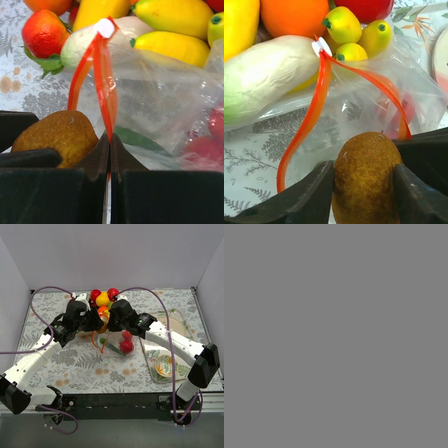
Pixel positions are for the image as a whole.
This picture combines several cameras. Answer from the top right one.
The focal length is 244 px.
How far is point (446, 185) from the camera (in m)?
0.16
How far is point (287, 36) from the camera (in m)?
0.24
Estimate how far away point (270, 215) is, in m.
0.07
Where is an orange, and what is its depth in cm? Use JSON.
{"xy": [293, 10], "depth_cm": 24.0}
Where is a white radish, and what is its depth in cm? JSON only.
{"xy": [259, 81], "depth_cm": 21.0}
